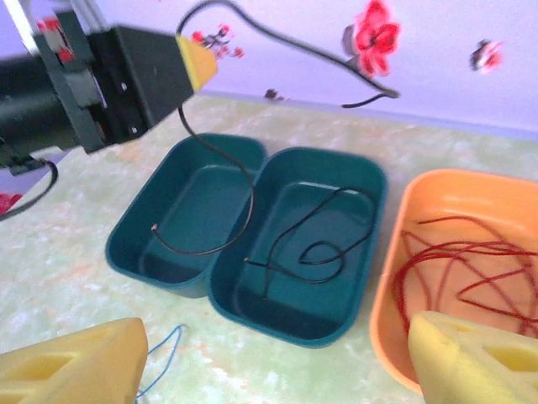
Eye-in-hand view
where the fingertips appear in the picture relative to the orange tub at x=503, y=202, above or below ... Below.
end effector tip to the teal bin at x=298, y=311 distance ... 11.8 inches.
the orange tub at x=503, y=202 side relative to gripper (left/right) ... Right.
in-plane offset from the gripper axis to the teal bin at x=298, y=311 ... Right 1.1 inches and down 7.9 inches.
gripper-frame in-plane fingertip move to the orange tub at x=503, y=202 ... Right 10.4 inches and down 3.3 inches.
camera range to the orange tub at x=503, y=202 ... 14.6 inches.
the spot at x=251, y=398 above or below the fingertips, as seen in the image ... Below.
